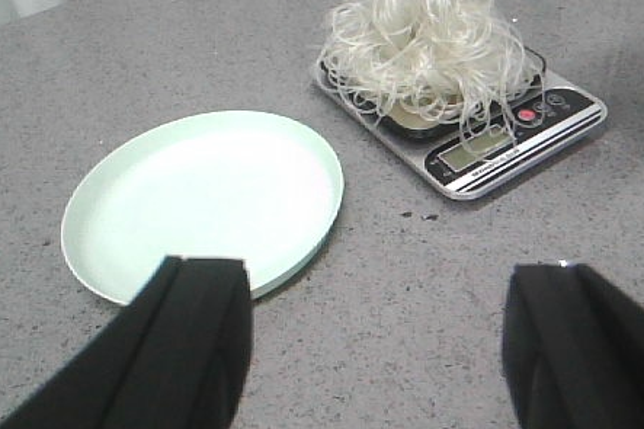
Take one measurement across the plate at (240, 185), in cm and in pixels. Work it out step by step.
True size ≈ 18.1 cm
Opposite edges: (66, 212), (340, 199)
Size in the image = √((340 − 66)² + (212 − 199)²) = 274 px
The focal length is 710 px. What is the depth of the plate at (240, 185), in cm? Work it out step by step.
Depth = focal length × true size ÷ size in the image = 710 × 18.1 ÷ 274 = 46.9 cm
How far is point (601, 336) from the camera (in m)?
0.094
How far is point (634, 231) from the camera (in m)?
0.448
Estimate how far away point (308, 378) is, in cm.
38.6
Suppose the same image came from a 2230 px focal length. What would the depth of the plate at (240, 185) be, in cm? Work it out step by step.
Depth = focal length × true size ÷ size in the image = 2230 × 18.1 ÷ 274 = 147.3 cm
